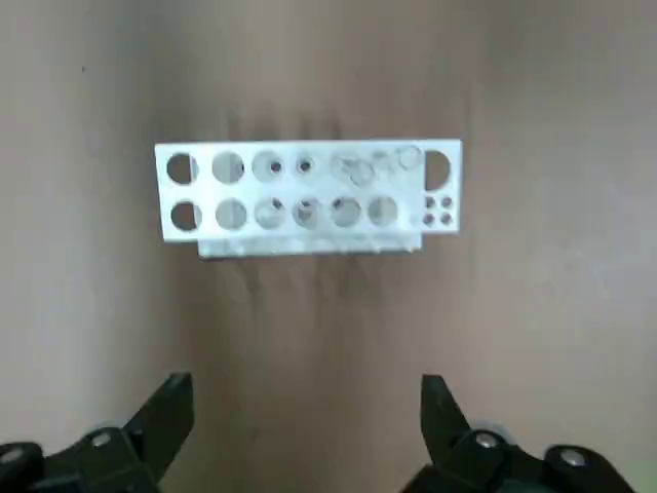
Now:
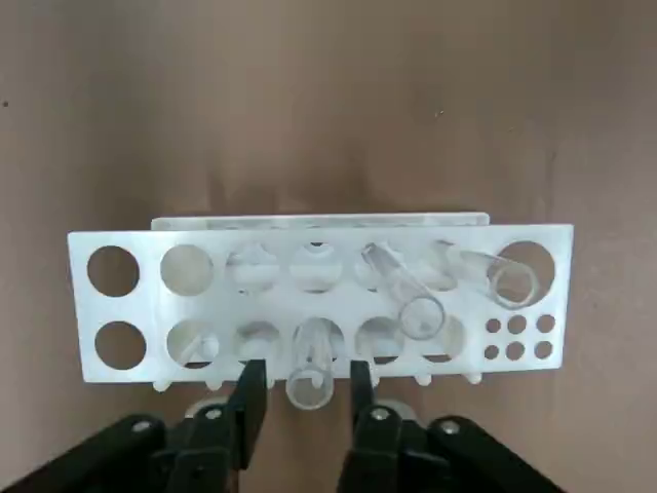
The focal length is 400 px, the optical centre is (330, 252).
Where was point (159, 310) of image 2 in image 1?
[210, 193]
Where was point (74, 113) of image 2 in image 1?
[132, 75]
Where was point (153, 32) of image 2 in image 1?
[188, 16]
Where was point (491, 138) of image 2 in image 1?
[426, 93]
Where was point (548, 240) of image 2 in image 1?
[446, 149]
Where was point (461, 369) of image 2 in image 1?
[395, 230]
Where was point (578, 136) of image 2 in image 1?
[486, 92]
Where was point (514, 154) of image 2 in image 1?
[442, 105]
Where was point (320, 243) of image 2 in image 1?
[308, 152]
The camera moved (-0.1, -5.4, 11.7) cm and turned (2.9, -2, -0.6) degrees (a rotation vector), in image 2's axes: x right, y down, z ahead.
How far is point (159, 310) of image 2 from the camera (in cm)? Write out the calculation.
Same point in image 1: (210, 193)
Lens distortion: small
Without the rotation = (210, 193) rotated by (-2.9, 2, 0.6) degrees = (226, 213)
Parallax in y = 213 - 310 = -97 px
Pixels from centre = 213 - 252 = -39 px
Depth = (focal length * move down - pixels from centre * move ahead) / parallax = (400 * (-5.4) - (-39) * 11.7) / (-97) = (-2160 - (-456.3)) / (-97) = -1703.7 / (-97) = 17.6 cm
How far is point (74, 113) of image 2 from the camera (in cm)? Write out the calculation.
Same point in image 1: (132, 75)
Lens distortion: small
Without the rotation = (132, 75) rotated by (-2.9, 2, 0.6) degrees = (155, 99)
Parallax in x = 155 - 74 = 81 px
Pixels from centre = 155 - 330 = -175 px
Depth = (focal length * move right - pixels from centre * move ahead) / parallax = (400 * (-0.1) - (-175) * 11.7) / 81 = (-40 - (-2047.5)) / 81 = 2007.5 / 81 = 24.8 cm
